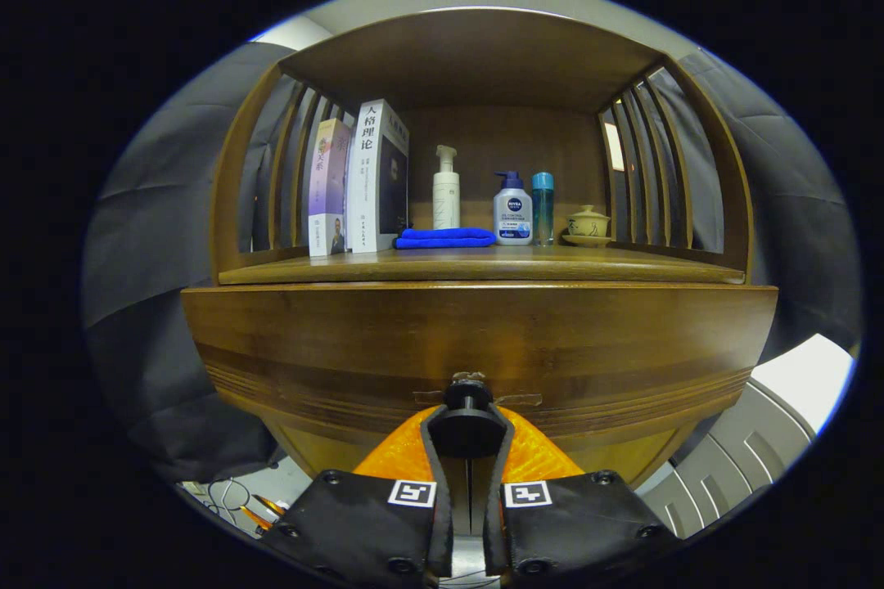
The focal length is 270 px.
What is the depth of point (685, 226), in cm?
24.6
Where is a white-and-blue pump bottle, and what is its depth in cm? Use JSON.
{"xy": [512, 213], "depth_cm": 38.4}
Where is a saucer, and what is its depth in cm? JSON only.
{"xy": [588, 239], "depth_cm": 40.2}
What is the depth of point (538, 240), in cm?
41.3
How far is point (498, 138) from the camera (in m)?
0.437
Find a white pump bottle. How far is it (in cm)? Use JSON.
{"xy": [445, 192], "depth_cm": 38.1}
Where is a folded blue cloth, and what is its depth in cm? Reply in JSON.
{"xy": [444, 238], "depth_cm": 35.0}
